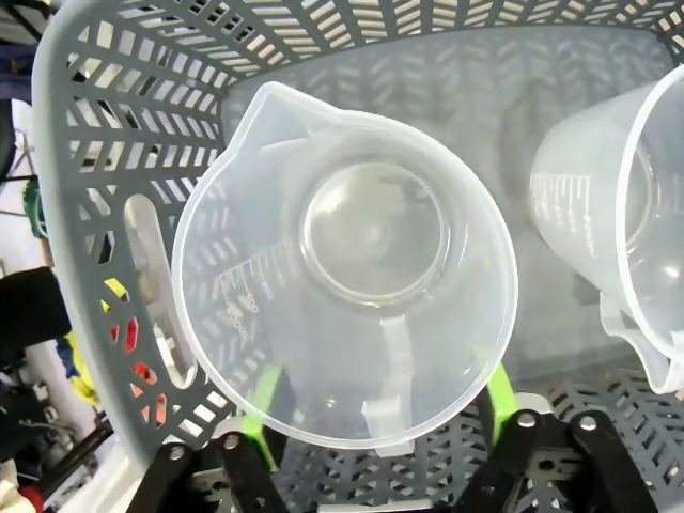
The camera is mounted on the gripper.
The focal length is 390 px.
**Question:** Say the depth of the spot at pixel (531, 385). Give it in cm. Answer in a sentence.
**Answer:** The spot at pixel (531, 385) is at a depth of 20.4 cm.

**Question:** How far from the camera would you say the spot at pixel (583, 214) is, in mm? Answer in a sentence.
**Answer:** In this image, the depth of the spot at pixel (583, 214) is roughly 110 mm.

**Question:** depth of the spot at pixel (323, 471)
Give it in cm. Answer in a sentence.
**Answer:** The distance from the camera to the spot at pixel (323, 471) is 16.4 cm.

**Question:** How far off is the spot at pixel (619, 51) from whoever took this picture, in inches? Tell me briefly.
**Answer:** The spot at pixel (619, 51) sits 6.2 in from the camera.

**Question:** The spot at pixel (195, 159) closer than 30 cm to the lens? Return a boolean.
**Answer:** true

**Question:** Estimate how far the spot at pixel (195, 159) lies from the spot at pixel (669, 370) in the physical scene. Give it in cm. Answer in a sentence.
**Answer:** The straight-line distance between the spot at pixel (669, 370) and the spot at pixel (195, 159) is 23.1 cm.

